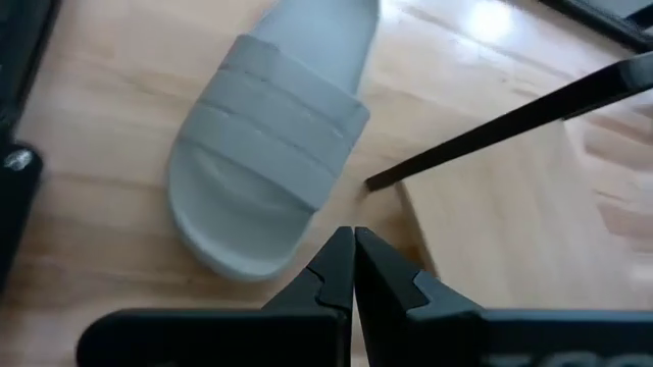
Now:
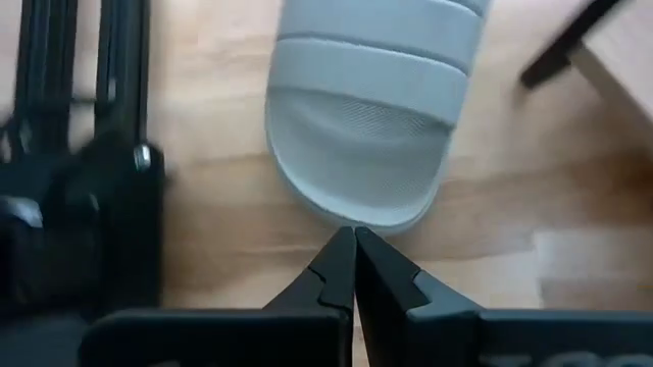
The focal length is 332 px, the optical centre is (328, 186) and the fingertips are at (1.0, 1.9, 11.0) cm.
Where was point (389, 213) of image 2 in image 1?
[254, 264]
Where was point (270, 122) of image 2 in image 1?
[173, 164]
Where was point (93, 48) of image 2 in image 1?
out of view
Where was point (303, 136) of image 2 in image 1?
[198, 184]
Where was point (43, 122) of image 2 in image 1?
out of view
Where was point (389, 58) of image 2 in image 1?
[287, 151]
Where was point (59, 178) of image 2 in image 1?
out of view
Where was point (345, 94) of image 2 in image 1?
[244, 165]
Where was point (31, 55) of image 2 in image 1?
out of view
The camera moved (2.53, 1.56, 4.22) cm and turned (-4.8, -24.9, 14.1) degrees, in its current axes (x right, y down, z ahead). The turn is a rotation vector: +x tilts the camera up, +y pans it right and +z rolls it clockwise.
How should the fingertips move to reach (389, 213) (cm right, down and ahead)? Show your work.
In image 1: (254, 264)
Lens distortion: small
With the camera's turn undone = (254, 264) rotated by (4.8, 24.9, -14.1) degrees = (417, 233)
Parallax in x = 417 - 389 = 28 px
Pixels from centre = 417 - 328 = 89 px
Depth = (focal length * move right - pixels from centre * move ahead) / parallax = (332 * 2.53 - 89 * 4.22) / 28 = (839.96 - 375.58) / 28 = 464.38 / 28 = 16.6 cm
Right of the camera = (x - centre x) * depth / focal length = (389 - 328) * 16.6 / 332 = 3.1 cm
Down from the camera = (y - centre y) * depth / focal length = (213 - 186) * 16.6 / 332 = 1.4 cm
Offset = (right, down, depth) - fingertips = (3.1, 1.4, 16.6) - (1.0, 1.9, 11.0) = (2.1, -0.5, 5.6) cm
Is that point where the fingertips would close? no
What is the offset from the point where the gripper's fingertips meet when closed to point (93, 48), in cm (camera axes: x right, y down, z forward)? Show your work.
In image 1: out of view, so can't triangulate
Estimated depth ~ 22.0 cm
Right of the camera ~ -15.9 cm
Down from the camera ~ -9.3 cm
Offset = (right, down, depth) - fingertips = (-15.9, -9.3, 22.0) - (1.0, 1.9, 11.0) = (-16.9, -11.2, 11.0) cm
Is that point where the fingertips would close? no
